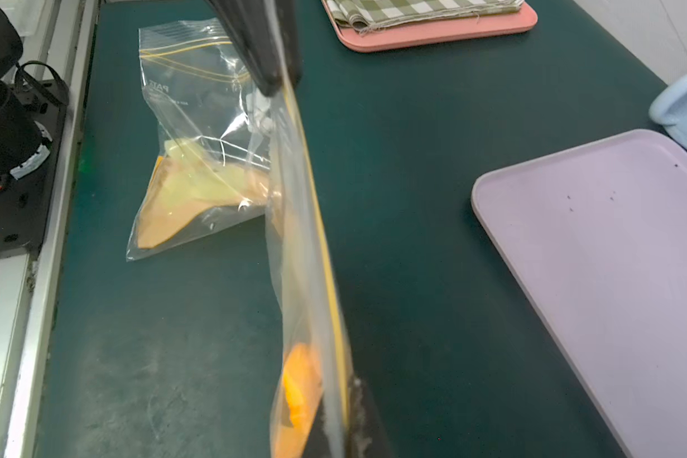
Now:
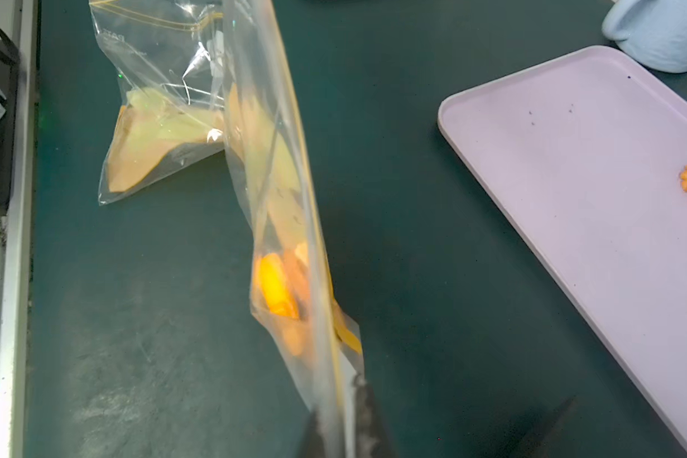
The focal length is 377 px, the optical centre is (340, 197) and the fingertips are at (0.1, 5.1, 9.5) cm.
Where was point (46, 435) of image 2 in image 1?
out of view
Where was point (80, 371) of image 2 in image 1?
[88, 442]
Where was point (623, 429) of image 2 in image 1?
out of view
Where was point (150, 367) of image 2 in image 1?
[157, 446]
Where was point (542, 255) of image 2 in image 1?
[574, 361]
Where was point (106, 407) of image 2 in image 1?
out of view
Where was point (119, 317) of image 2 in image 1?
[133, 385]
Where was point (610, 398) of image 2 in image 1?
out of view
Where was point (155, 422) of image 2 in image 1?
out of view
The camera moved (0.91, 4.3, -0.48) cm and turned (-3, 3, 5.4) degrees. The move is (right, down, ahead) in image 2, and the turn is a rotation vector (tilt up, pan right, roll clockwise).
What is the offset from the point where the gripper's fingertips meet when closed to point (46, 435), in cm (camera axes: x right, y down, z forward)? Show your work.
Match in image 1: out of view, so can't triangulate
Estimated depth ≈ 22.6 cm
Right of the camera ≈ -17.8 cm
Down from the camera ≈ 13.4 cm
From the fingertips = (right, down, depth) - fingertips = (-17.8, 13.4, 22.6) - (0.1, 5.1, 9.5) = (-17.9, 8.3, 13.1) cm
Would closing now pinch that exact spot? no
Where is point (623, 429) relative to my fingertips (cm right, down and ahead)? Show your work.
Match in image 1: out of view, so can't triangulate
Estimated depth ≈ 25.0 cm
Right of the camera ≈ 18.8 cm
Down from the camera ≈ 14.4 cm
From the fingertips = (right, down, depth) - fingertips = (18.8, 14.4, 25.0) - (0.1, 5.1, 9.5) = (18.7, 9.3, 15.5) cm
Would closing now pinch that exact spot? no
